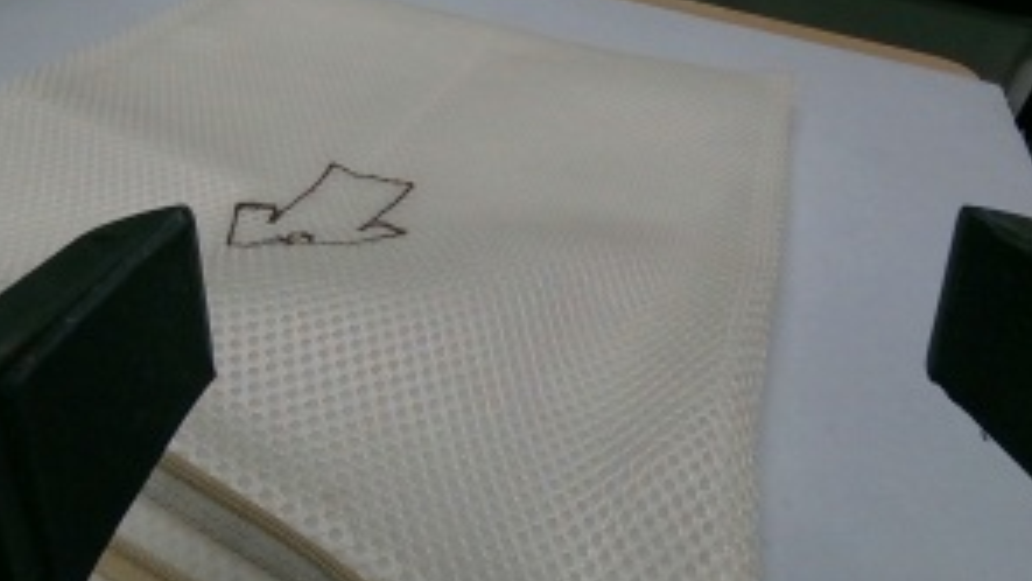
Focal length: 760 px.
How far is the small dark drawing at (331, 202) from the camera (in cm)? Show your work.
Actual size ≈ 5.5 cm
Opposite edges: (234, 207), (402, 200)
Apparent size = √((402 − 234)² + (207 − 200)²) = 168 px
Distance from the camera = focal length × actual size / apparent size = 760 × 5.5 / 168 = 24.9 cm
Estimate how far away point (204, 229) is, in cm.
23.8
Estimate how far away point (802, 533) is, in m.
0.174
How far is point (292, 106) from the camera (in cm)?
30.7
